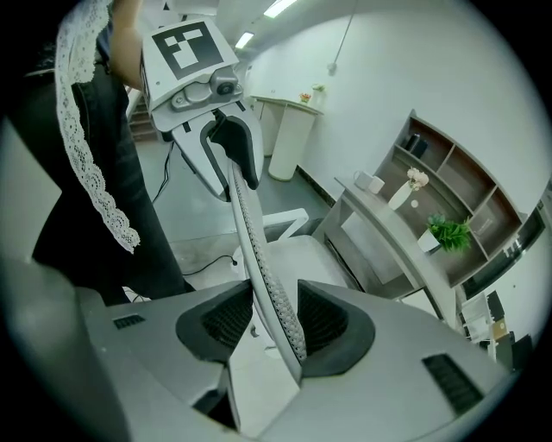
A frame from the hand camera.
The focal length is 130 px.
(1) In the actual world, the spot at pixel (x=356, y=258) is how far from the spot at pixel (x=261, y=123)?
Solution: about 69.5 inches
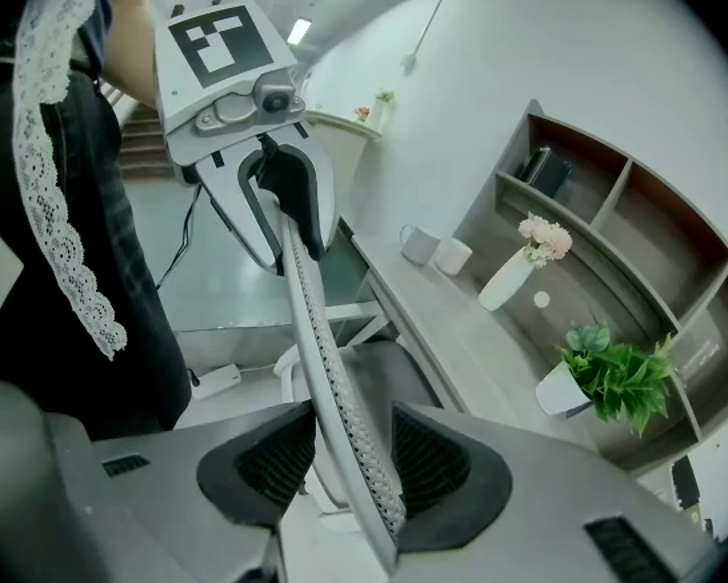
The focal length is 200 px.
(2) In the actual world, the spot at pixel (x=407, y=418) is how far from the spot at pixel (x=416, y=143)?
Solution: about 48.4 inches
